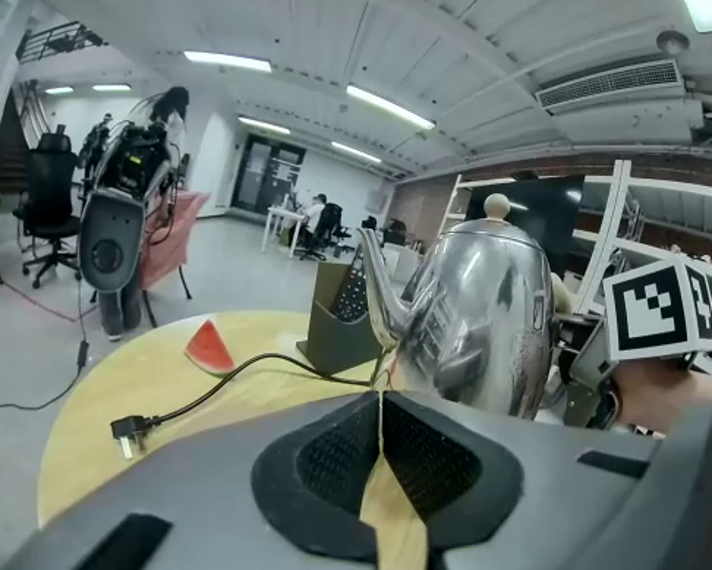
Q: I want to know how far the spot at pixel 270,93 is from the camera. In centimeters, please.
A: 334.1 cm
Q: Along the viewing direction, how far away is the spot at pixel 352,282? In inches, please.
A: 14.1 in
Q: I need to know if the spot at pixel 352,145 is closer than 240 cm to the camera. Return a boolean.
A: False
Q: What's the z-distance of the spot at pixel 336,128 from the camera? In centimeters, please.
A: 448.7 cm
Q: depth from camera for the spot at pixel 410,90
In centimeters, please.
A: 232.6 cm
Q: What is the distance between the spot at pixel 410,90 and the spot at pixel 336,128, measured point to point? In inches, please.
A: 104.7 in
